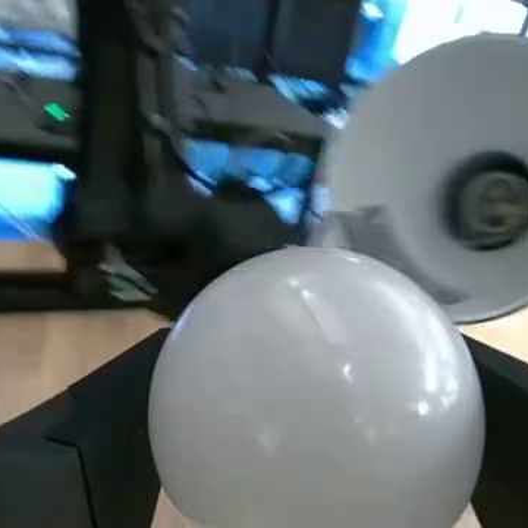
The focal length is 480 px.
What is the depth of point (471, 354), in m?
0.088
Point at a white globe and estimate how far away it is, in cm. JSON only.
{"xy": [316, 408], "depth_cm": 6.9}
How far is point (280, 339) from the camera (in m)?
0.073
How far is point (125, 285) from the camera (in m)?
0.618
